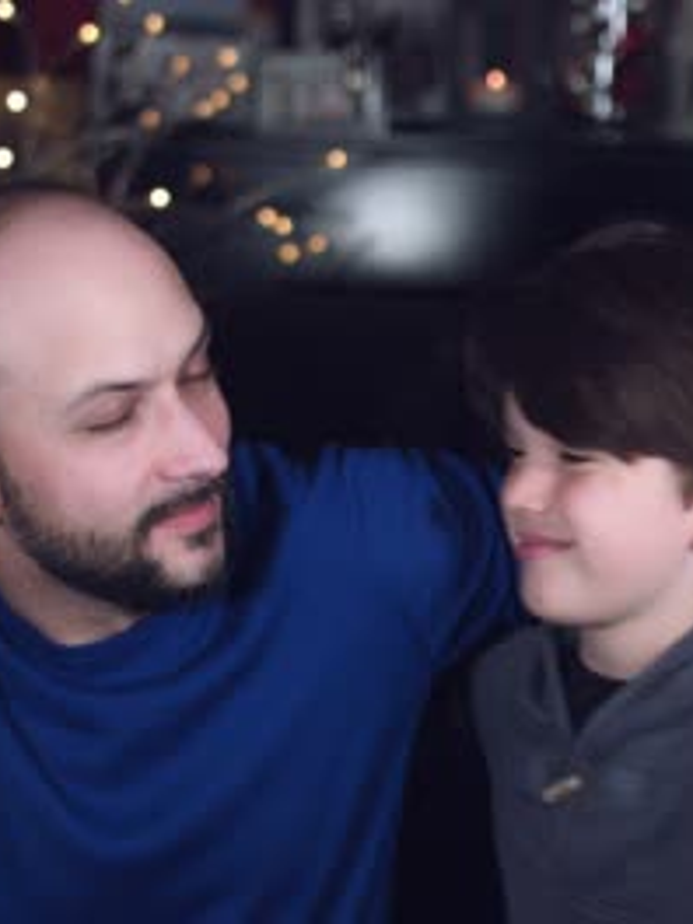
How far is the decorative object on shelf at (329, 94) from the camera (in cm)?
310.2
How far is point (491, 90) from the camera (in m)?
3.205
